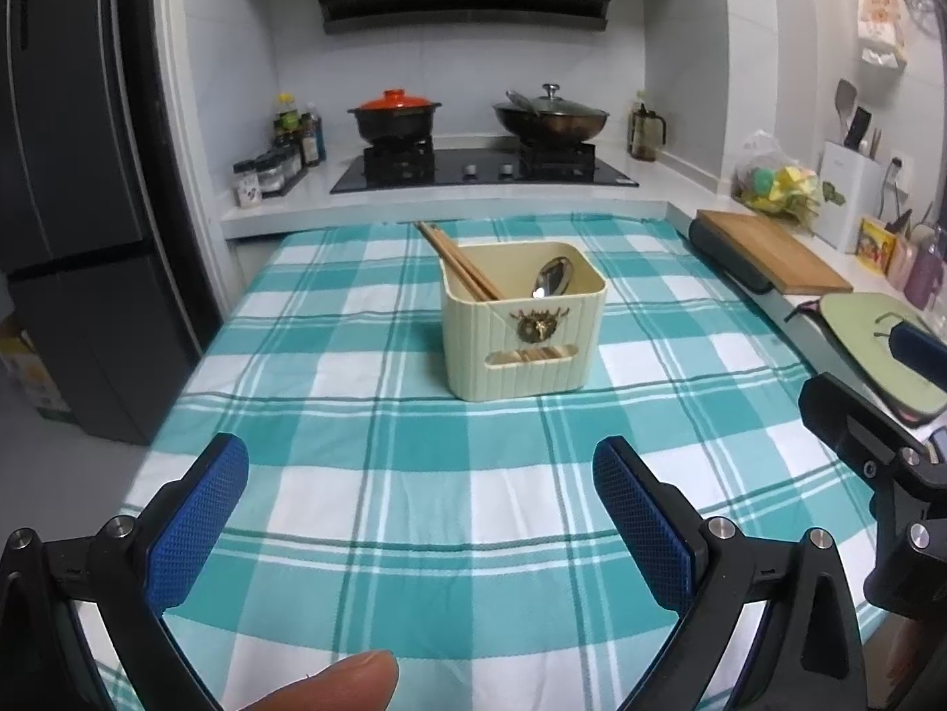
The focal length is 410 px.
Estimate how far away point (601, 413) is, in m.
0.396
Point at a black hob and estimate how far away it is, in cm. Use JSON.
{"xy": [415, 165], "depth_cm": 101.2}
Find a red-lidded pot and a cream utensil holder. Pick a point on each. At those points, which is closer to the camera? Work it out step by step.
Red-lidded pot: pixel (400, 116), depth ≈ 94.1 cm
Cream utensil holder: pixel (486, 338), depth ≈ 38.0 cm
Compare the depths: 38.0 < 94.1
Answer: cream utensil holder
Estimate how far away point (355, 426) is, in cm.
40.9
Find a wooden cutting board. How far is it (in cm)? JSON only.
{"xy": [769, 240], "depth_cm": 55.1}
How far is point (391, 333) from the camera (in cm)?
54.0
